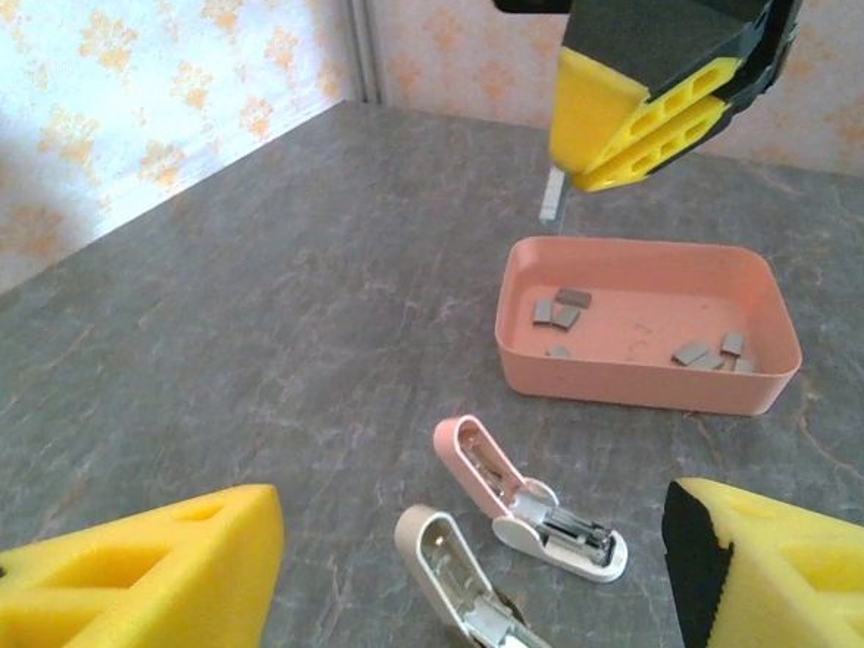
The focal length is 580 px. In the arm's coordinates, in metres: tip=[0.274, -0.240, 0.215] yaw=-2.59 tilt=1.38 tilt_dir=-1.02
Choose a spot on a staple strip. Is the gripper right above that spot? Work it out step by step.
Staple strip: at (551, 197)
Where the gripper would land: below the image
Gap right in the image ≈ 0.029 m
Gap up in the image ≈ 0.133 m
Image right, in the arm's axes = (cos(yaw), sin(yaw)) = (cos(-2.59), sin(-2.59)) = (-0.852, -0.524)
Image up, in the arm's axes = (-sin(yaw), cos(yaw)) = (0.524, -0.852)
Move = gap right × image right + gap up × image up = 0.029 × (-0.852, -0.524) + 0.133 × (0.524, -0.852) = (0.045, -0.129) m
Target = tip + move = (0.274, -0.240) + (0.045, -0.129) = (0.319, -0.369) m
Length of the move = √(0.045² + (-0.129)²) = 0.137 m
Lined up (within 0.02 m)? 0.137 ≥ 0.02, so no
